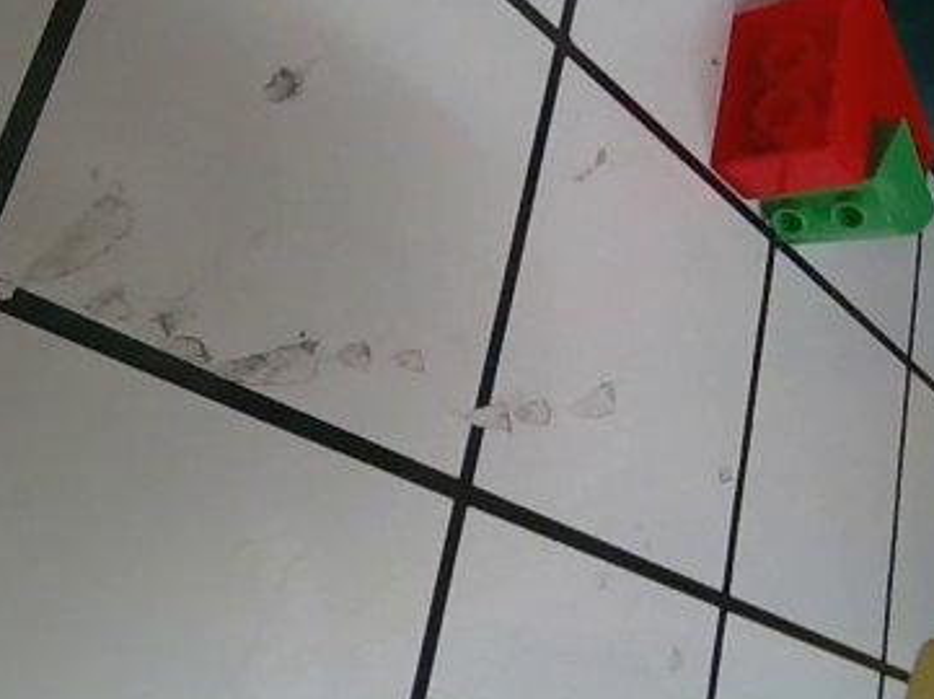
If you scatter-plot the objects' pixel coordinates on matplotlib's default y-up axes without inverting them, which of the red lego at <813, 60> or the green wedge brick at <893, 203> is plotted lower?
a. the red lego
b. the green wedge brick
a
If the photo were rotated a quarter turn counterclockwise, would the red lego at <813, 60> end up nearer the bottom or top?
a. top
b. bottom
a
